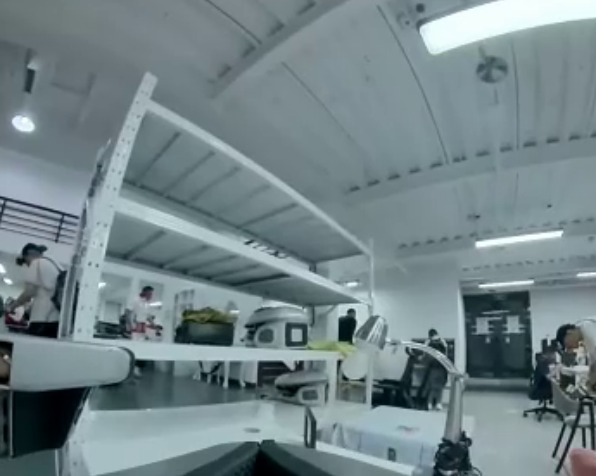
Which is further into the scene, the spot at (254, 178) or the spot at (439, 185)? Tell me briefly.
The spot at (439, 185) sits farther back.
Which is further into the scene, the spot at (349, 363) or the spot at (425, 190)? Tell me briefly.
The spot at (425, 190) sits farther back.
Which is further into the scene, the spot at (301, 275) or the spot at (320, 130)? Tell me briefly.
The spot at (320, 130) sits farther back.
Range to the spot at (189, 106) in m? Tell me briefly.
I'd estimate 2.08 metres.
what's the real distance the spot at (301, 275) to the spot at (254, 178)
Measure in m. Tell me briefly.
It's about 0.54 metres.
